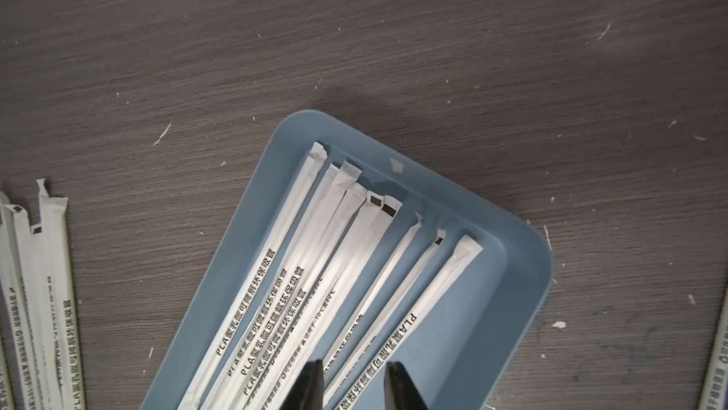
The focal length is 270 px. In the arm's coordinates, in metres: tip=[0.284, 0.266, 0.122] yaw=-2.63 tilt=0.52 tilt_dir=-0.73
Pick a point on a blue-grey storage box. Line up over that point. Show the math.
Blue-grey storage box: pixel (455, 354)
Spot straight below the gripper: (389, 298)
Error right in the image ~ 0.047 m
Error up in the image ~ -0.035 m
Image right, in the arm's axes = (cos(yaw), sin(yaw)) = (cos(-2.63), sin(-2.63)) = (-0.872, -0.490)
Image up, in the arm's axes = (-sin(yaw), cos(yaw)) = (0.490, -0.872)
Move = error right * image right + error up * image up = 0.047 * (-0.872, -0.490) + (-0.035) * (0.490, -0.872) = (-0.058, 0.007) m
New position = tip + move = (0.284, 0.266) + (-0.058, 0.007) = (0.226, 0.273) m
Distance to move = sqrt((-0.058)**2 + 0.007**2) = 0.058 m
Lined up already (within 0.02 m)? 0.058 >= 0.02, so no
